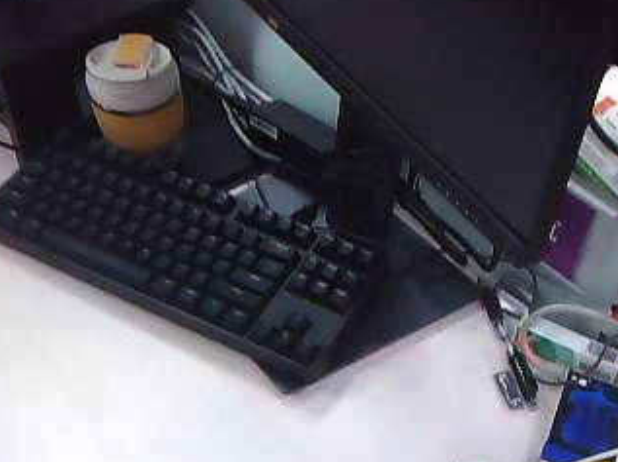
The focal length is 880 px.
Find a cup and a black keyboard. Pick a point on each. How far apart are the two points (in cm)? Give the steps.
Cup: at (129, 73), depth: about 80.5 cm
Black keyboard: at (246, 277), depth: about 74.9 cm
Gap in the image plane: about 21.8 cm
Depth gap = 80.5 - 74.9 = 5.6 cm
Distance = sqrt(gap in the image plane^2 + depth gap^2) = sqrt(21.8^2 + 5.6^2) = 22.5 cm
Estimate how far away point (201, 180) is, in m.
0.87
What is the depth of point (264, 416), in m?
0.71
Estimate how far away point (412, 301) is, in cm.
79.2
